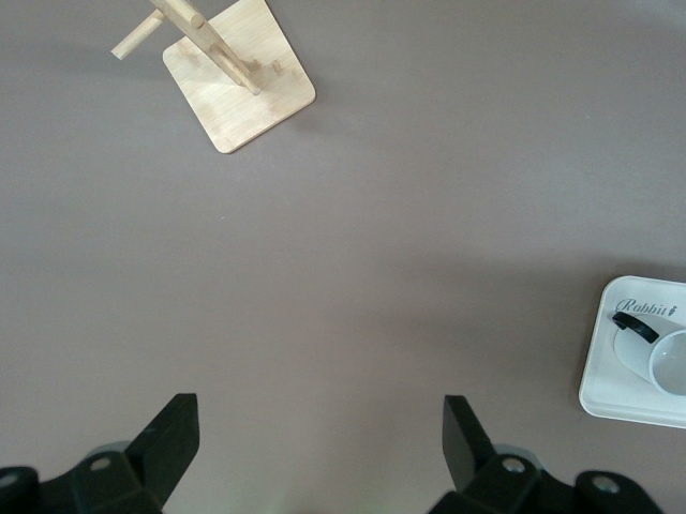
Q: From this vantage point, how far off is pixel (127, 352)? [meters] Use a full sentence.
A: The distance between the lens and pixel (127, 352) is 0.643 m.
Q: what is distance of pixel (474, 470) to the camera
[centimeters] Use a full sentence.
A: The estimated depth of pixel (474, 470) from the camera is 11.4 cm.
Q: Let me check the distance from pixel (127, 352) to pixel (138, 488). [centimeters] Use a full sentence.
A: Pixel (138, 488) lies at a distance from pixel (127, 352) of about 63.5 cm.
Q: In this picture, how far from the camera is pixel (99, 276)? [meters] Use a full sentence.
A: The distance from the camera to pixel (99, 276) is 0.626 m.
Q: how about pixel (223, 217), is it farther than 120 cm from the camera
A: no
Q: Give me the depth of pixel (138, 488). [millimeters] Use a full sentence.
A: Pixel (138, 488) appears at a camera distance of 89 mm.
